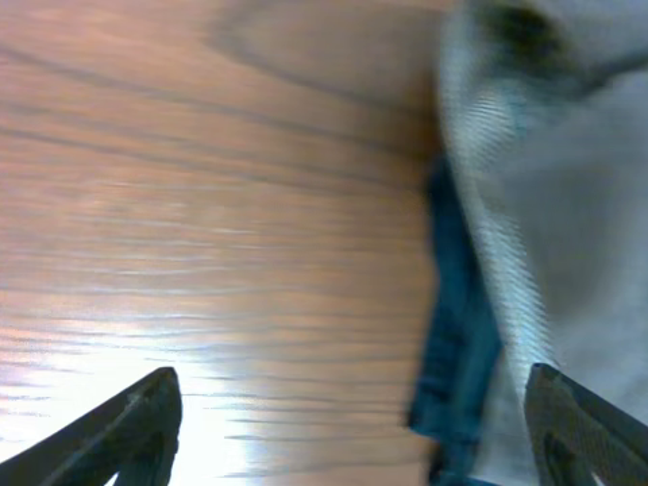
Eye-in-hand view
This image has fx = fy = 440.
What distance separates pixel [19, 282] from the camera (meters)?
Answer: 0.199
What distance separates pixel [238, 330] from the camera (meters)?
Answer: 0.207
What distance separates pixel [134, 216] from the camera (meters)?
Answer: 0.202
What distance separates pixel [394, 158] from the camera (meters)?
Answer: 0.211
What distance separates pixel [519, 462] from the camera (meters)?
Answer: 0.180
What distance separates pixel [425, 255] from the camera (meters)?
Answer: 0.214
